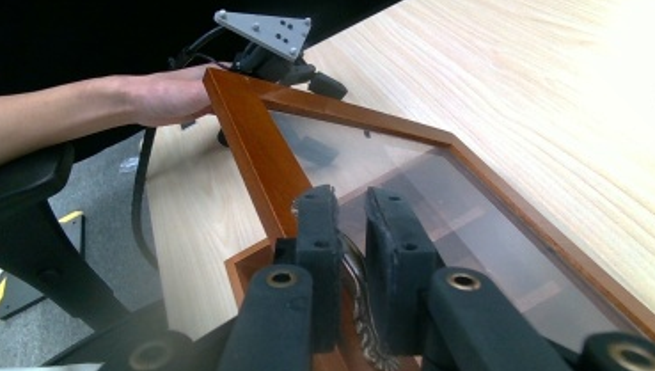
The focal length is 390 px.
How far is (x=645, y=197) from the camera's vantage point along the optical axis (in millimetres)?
296

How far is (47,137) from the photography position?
0.364 meters

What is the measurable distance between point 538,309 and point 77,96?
1.345ft

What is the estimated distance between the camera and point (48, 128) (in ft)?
1.181

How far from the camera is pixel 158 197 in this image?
0.436 meters

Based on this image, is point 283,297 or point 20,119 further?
point 20,119

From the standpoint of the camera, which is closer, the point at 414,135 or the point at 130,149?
the point at 414,135

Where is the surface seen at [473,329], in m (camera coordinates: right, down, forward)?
(0.022, 0.022, 0.059)

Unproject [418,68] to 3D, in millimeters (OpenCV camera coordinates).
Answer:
(106, -137, 459)

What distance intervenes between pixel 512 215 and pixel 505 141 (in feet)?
0.381

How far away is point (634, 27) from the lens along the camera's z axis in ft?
1.342

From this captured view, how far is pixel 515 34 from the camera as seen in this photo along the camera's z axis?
1.477ft

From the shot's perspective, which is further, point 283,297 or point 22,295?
point 22,295

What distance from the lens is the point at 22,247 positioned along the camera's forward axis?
412 mm

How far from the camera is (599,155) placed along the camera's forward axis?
1.075ft

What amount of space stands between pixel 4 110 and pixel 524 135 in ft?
1.584

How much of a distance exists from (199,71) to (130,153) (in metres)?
1.533
